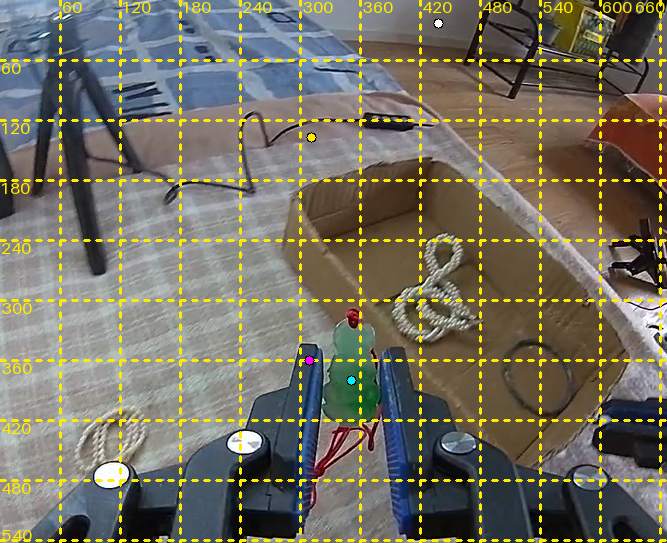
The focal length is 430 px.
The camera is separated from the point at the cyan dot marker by 12.0 cm.
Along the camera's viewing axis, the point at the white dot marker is 183.6 cm out.
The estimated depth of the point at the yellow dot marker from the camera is 49.8 cm.
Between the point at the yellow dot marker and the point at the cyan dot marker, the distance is 42.4 cm.
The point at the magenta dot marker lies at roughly 11.1 cm from the camera.
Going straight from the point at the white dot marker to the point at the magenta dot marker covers 217.9 cm.
